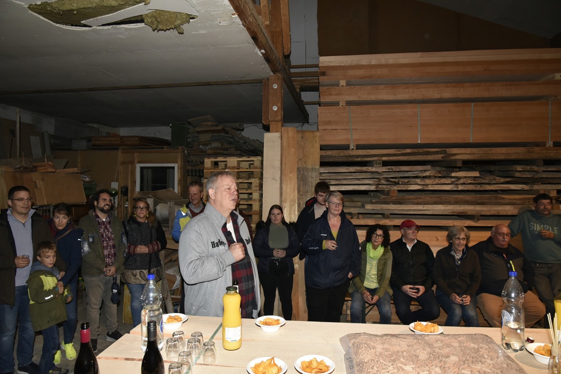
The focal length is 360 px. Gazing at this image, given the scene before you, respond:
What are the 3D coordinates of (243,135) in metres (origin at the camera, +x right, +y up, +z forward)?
(-1.10, 1.54, 10.74)

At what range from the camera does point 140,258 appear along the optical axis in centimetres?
511

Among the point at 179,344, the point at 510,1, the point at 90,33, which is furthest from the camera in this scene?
the point at 510,1

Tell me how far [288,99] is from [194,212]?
3.48 m

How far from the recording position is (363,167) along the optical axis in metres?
6.02

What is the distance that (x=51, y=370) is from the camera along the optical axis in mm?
4168

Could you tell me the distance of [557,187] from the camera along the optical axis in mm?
5918

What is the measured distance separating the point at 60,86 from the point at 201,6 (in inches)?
170

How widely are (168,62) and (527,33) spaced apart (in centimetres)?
919

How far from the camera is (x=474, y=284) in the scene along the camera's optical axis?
4930 millimetres

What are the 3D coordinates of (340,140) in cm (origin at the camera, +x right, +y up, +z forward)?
(99, 77, 593)

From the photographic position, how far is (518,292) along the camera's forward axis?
2.69m

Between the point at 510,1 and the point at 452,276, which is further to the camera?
the point at 510,1

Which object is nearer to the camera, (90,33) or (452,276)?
(90,33)

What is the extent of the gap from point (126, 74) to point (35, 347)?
13.8 feet

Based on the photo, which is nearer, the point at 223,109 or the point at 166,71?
the point at 166,71

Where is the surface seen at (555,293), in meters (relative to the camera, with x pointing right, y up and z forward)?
(4.12, -1.60, 5.36)

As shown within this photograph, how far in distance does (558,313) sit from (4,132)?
972cm

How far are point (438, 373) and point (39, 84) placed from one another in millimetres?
7157

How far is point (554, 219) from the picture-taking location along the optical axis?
5.44 meters

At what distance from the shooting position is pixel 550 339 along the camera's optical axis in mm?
2516

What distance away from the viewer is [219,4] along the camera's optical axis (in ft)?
11.1

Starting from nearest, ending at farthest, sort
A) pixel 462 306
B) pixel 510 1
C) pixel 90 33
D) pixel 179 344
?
pixel 179 344 → pixel 90 33 → pixel 462 306 → pixel 510 1
